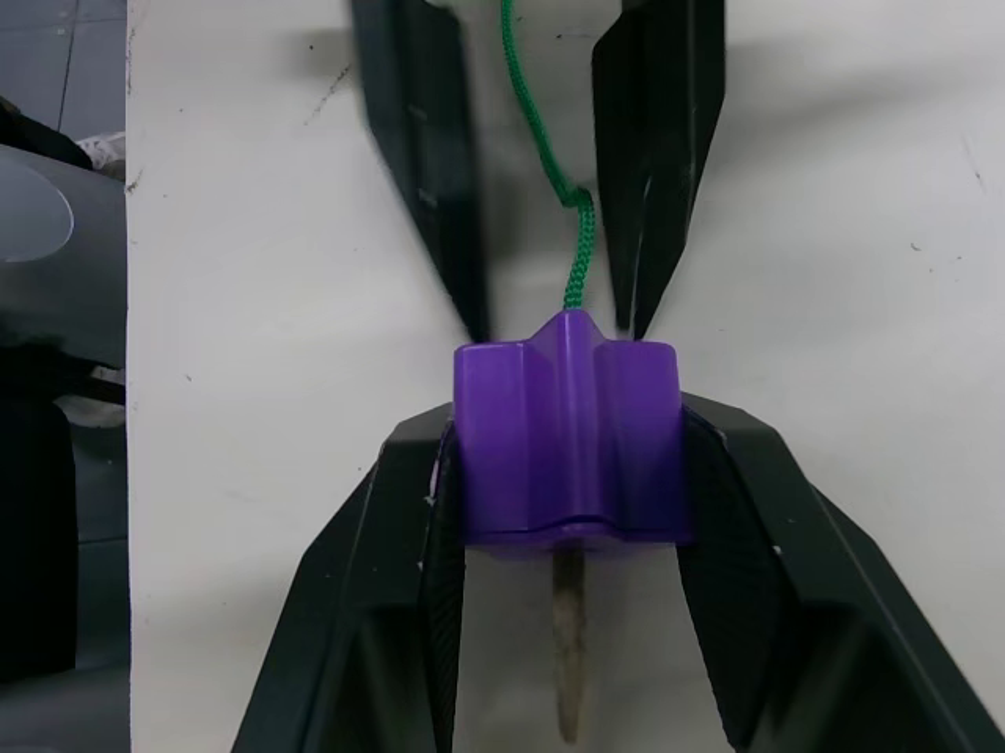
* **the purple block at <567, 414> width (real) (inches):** 1.2
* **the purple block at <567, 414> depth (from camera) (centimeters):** 7.9
